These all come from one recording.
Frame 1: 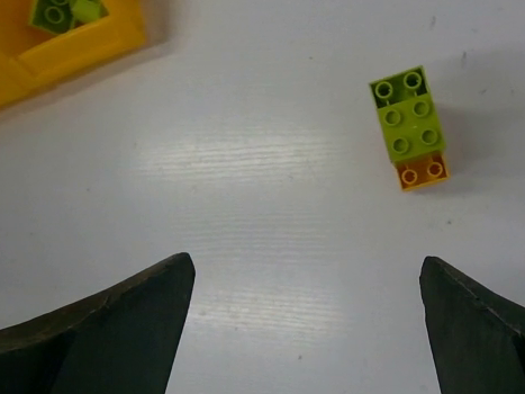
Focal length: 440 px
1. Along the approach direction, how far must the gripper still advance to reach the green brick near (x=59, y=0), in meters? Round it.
Approx. 0.30 m
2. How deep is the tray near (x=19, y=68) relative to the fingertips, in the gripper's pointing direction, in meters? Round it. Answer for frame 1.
Approx. 0.24 m
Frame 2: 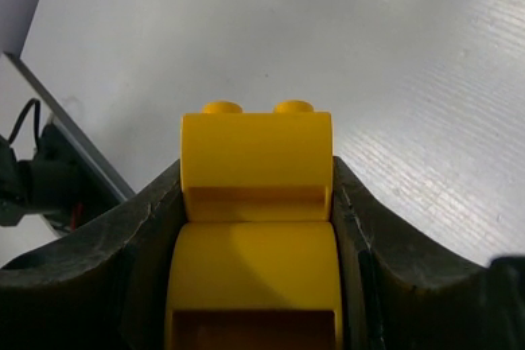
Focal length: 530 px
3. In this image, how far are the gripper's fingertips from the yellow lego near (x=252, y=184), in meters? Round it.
Approx. 0.04 m
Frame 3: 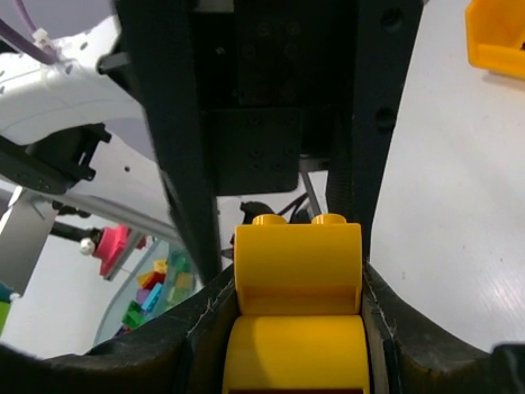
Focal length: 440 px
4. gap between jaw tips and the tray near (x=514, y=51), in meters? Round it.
Approx. 0.43 m
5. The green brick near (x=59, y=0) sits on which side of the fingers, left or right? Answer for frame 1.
Left
